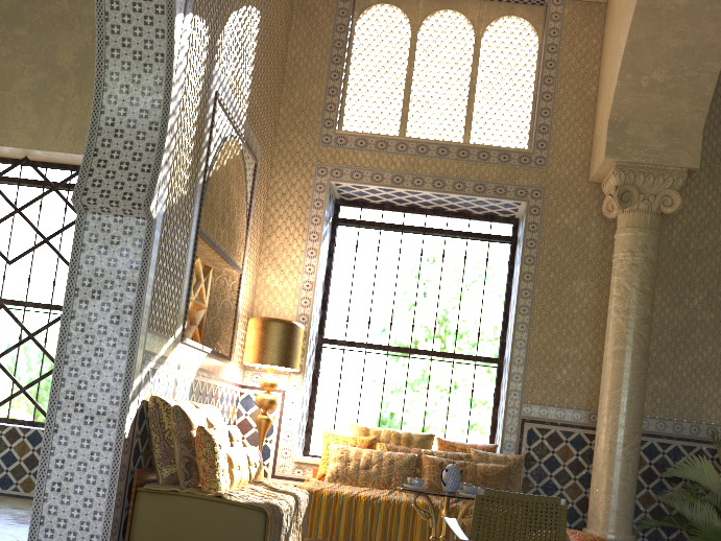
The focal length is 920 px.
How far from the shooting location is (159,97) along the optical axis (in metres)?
8.34

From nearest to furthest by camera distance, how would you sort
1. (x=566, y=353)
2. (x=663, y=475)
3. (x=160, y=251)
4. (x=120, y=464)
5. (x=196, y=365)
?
(x=120, y=464)
(x=160, y=251)
(x=196, y=365)
(x=663, y=475)
(x=566, y=353)

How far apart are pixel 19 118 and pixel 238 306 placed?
468cm

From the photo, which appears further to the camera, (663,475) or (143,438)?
(663,475)

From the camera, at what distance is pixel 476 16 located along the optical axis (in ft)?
45.7

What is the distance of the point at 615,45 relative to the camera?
486 inches

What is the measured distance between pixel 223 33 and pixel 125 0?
6.35 ft

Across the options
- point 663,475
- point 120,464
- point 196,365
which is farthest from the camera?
point 663,475

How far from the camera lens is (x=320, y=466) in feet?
39.8

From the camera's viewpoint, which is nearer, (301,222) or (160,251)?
(160,251)

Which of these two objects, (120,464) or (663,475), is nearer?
(120,464)

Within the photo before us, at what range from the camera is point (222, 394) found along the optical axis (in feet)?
38.4

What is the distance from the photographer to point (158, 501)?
811 centimetres

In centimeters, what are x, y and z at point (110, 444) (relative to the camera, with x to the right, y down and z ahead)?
(-215, 149, 785)

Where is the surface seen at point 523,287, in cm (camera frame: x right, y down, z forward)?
(227, 24, 1289)

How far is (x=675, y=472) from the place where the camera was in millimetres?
11337

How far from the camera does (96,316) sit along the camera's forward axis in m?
8.06

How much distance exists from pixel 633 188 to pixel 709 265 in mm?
1797

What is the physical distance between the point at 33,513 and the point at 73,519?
0.34 metres

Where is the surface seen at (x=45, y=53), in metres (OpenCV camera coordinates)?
(-4.62, -3.16, 13.97)

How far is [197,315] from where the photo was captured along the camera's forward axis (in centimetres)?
1121

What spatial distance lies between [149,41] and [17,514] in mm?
6091

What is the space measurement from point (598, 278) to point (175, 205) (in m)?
6.48
